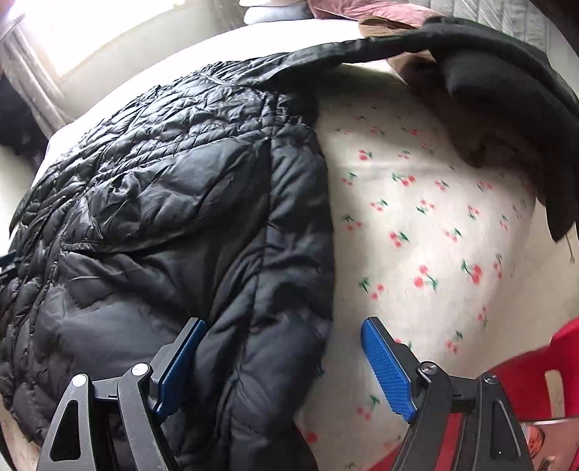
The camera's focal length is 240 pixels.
1. Who's closer to the camera, pixel column 163, row 340 or pixel column 383, row 426? Format: JSON
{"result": "pixel column 383, row 426"}
2. What's the camera depth reading for pixel column 457, row 137? Use centimeters. Format: JSON
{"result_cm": 16.4}
3. Are the camera and pixel column 355, row 197 separated by more than 30cm? Format: JSON
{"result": false}
4. Looking at this photo, would you say pixel column 165, row 89 is nearer to the camera than pixel column 402, row 109? Format: JSON
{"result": false}
5. Tell me the distance from the viewpoint to pixel column 358, row 389. Use centimeters. Format: JSON
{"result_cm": 8.7}
6. Estimate the real-world distance between pixel column 358, row 389 and pixel column 383, row 426. Use centimeters. Format: JSON
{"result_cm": 2.3}
